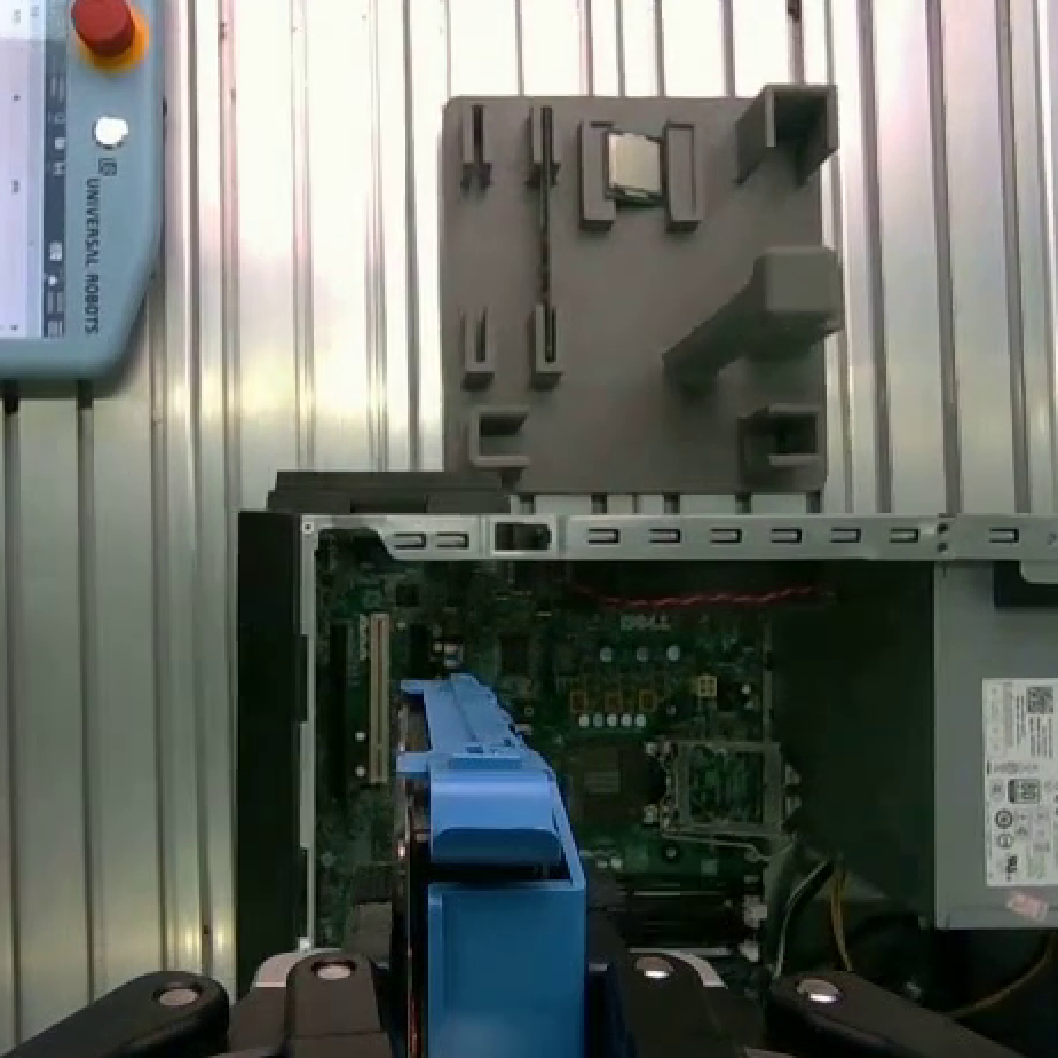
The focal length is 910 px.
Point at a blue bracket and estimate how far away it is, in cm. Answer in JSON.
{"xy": [507, 926], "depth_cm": 12.2}
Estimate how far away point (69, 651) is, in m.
0.489
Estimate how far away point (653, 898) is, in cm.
47.1
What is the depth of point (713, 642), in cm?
47.7
